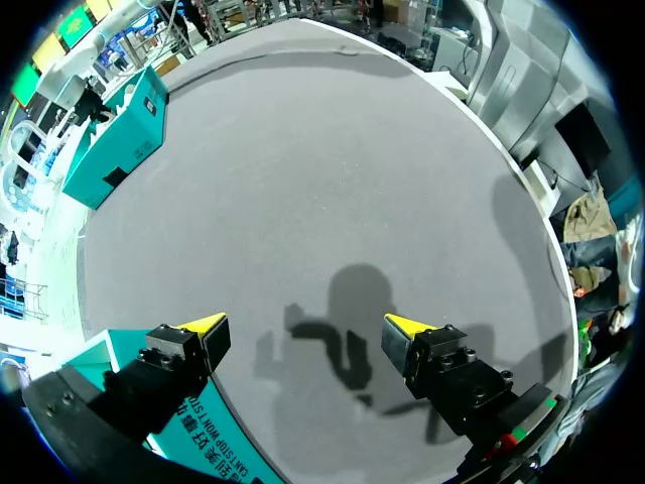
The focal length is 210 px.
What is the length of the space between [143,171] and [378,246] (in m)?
0.50

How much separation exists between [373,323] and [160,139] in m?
0.55

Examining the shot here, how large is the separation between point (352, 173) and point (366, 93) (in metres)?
0.20

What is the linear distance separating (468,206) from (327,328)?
0.858ft

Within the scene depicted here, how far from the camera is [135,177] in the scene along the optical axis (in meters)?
0.35

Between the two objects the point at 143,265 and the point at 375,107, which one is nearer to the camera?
the point at 143,265

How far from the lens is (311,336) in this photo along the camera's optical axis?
0.755 ft

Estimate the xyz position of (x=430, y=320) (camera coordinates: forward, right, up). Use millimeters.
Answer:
(219, 141, -97)

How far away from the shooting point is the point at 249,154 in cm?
31.3

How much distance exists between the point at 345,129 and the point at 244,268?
0.26 metres

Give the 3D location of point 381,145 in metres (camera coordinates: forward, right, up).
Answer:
(0.293, 0.102, 0.145)

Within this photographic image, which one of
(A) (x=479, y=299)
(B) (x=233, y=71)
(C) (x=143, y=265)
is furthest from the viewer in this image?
(B) (x=233, y=71)

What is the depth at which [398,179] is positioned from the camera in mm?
274

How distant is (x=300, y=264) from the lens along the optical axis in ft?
0.84

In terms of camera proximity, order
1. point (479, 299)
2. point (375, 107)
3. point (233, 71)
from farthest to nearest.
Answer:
point (233, 71), point (375, 107), point (479, 299)

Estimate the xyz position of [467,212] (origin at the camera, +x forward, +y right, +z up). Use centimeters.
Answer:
(25.0, 22.1, 4.1)

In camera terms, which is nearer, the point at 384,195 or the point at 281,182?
the point at 384,195

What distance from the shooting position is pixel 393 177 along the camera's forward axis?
0.905 ft

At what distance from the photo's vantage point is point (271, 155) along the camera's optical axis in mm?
307

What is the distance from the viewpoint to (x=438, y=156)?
0.917 ft

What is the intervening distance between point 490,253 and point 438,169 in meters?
0.15

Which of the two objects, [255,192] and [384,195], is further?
[255,192]

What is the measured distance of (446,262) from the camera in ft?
0.77
